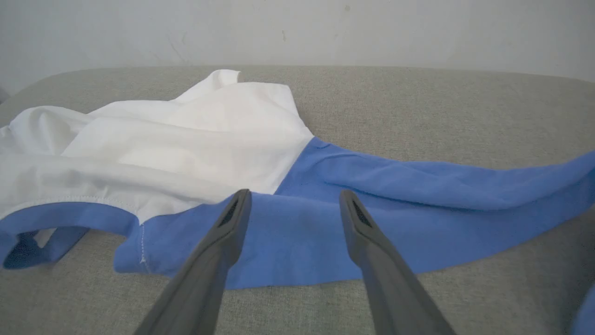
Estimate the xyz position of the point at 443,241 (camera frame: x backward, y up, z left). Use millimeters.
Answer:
(-157, -52, -102)

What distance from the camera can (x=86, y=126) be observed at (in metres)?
0.223

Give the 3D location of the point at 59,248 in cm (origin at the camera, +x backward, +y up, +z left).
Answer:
(-17.6, -6.6, 19.0)

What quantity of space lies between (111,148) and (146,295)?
0.131 metres

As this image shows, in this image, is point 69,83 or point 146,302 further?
point 69,83

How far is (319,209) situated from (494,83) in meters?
0.333

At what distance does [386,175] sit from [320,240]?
0.241 feet

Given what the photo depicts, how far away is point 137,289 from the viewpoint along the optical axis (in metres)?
0.161

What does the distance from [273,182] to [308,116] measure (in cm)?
10.5

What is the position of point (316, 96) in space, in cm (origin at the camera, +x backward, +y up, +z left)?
(-29.4, 9.0, -2.6)

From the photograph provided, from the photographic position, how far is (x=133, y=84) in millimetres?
355

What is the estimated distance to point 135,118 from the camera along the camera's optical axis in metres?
0.219

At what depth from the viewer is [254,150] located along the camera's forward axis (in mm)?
196

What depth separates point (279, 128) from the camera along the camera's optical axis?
20.2 centimetres

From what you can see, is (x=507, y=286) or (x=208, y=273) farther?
(x=507, y=286)

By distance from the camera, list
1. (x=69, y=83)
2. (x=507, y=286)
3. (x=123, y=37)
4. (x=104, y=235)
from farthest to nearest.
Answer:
(x=123, y=37) → (x=69, y=83) → (x=104, y=235) → (x=507, y=286)

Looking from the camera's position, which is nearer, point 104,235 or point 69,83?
point 104,235

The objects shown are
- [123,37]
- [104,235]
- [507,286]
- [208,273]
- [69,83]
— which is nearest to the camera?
[208,273]

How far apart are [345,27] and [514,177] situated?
39.9cm

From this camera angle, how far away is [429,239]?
15.7 cm

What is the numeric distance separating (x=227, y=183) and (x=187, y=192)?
0.102ft

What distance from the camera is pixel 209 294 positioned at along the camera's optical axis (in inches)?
2.52

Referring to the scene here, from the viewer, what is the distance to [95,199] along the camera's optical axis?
0.167m
